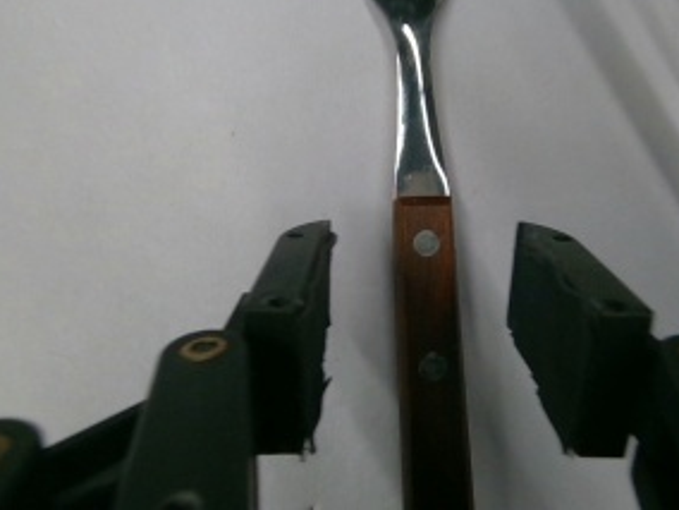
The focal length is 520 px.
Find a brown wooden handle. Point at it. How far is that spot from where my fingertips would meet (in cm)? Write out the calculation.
Where the fingertips would meet: pixel (411, 253), depth ≈ 11.2 cm
Brown wooden handle: pixel (431, 384), depth ≈ 11.2 cm
Ahead = object depth - fingertip depth = 11.2 - 11.2 = 0.0 cm
Right of the fingertips ≈ 0.4 cm
Down from the fingertips ≈ 2.8 cm
Total distance = sqrt(ahead^2 + right^2 + down^2) = sqrt(0.0^2 + 0.4^2 + 2.8^2) = 2.8 cm
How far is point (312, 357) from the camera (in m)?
0.075
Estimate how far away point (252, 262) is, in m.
0.122
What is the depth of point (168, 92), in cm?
12.4
